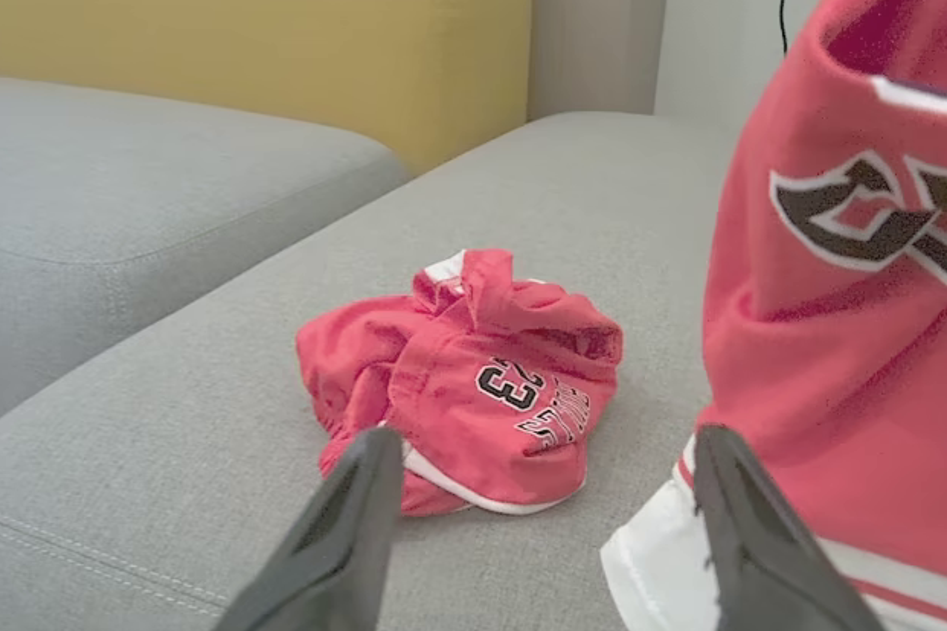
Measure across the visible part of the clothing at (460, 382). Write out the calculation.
Real span ~ 17.5 cm
Edges: (304, 382), (616, 382)
Span in the image = 616 - 304 = 312 px
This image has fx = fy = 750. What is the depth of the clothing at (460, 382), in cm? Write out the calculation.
Depth = focal length * real span / span in the image = 750 * 17.5 / 312 = 42.1 cm
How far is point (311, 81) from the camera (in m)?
1.16
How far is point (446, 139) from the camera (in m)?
1.14
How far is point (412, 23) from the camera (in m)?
1.07
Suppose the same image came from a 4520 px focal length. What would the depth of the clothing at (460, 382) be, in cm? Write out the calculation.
Depth = focal length * real span / span in the image = 4520 * 17.5 / 312 = 253.5 cm
